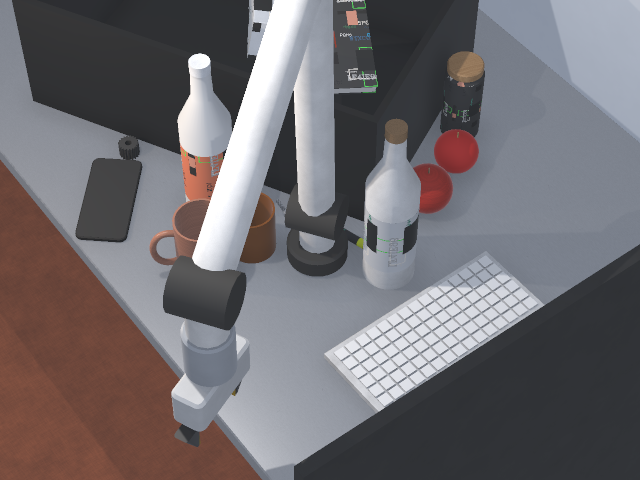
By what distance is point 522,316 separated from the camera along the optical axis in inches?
82.68

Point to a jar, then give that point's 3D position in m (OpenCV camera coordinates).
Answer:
(462, 93), at (0.215, -0.221, 2.241)

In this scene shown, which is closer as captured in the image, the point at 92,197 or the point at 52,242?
the point at 92,197

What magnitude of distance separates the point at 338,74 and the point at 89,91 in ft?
1.321

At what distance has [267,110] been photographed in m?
1.677

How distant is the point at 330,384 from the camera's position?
204.4cm

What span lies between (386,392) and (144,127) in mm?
600

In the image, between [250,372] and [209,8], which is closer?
[250,372]

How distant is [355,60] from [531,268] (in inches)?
15.81

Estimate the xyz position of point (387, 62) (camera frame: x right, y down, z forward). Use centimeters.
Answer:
(11.1, -29.2, 244.0)

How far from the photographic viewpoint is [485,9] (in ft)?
8.599

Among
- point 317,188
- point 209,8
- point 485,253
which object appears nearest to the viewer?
point 317,188

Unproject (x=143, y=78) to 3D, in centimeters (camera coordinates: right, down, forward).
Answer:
(-26.4, -24.1, 221.7)

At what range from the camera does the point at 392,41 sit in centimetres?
247.2

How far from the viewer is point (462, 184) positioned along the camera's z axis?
2.276 m

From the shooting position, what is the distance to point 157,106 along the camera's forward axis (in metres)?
2.251

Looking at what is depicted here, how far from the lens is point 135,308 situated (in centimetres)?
212.7

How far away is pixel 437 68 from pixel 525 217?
10.37 inches
